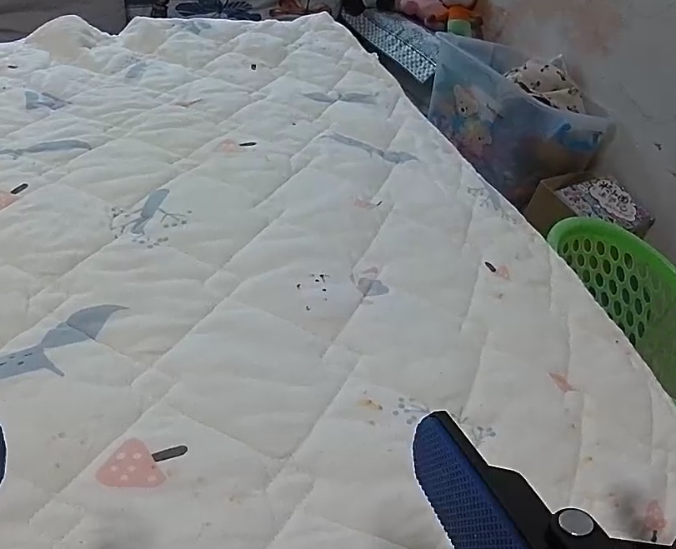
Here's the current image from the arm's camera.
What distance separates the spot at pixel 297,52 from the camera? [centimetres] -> 58.9 centimetres
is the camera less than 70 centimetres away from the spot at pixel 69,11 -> no
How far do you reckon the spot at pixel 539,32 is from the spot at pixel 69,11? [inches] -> 53.2 inches
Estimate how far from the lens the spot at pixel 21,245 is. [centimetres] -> 25.4 centimetres
